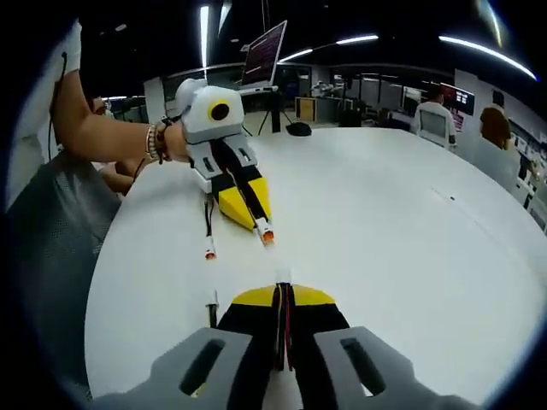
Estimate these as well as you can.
Quick one: depth of the spot at pixel (148,195), in cm? Answer in JSON.
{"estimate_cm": 27.7}

How far back from the lens is the spot at pixel (126,250), in cm? Answer in JSON.
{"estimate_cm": 16.7}

At what distance from the camera does the spot at pixel (428,227) appear, in cm? Answer in JSON.
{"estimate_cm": 18.1}

Please tell me the depth of the spot at pixel (389,120) as seen from the camera. Answer in cm. Answer in JSON.
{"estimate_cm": 328.5}

Could you work out the distance between the spot at pixel (148,195) and the spot at pixel (389,120), in cm? Answer in JSON.
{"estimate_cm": 459.5}

Q: distance between the spot at pixel (126,250) and the spot at pixel (428,227), in cm? Answer in JSON.
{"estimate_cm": 40.0}

Is the spot at pixel (229,287) at a shallower depth than the spot at pixel (223,131)? Answer in JSON.
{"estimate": true}

Give me the range from the camera to the spot at pixel (173,122). Answer in cm. Answer in JSON.
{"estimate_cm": 22.3}

